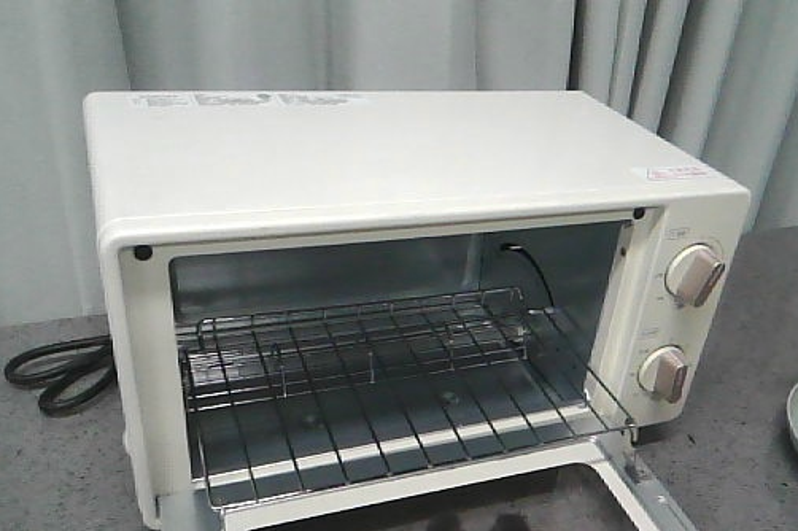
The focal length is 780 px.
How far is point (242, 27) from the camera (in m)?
0.57
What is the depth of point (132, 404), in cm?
37.8
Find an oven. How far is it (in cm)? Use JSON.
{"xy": [396, 309], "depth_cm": 59.5}
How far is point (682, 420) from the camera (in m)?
0.61
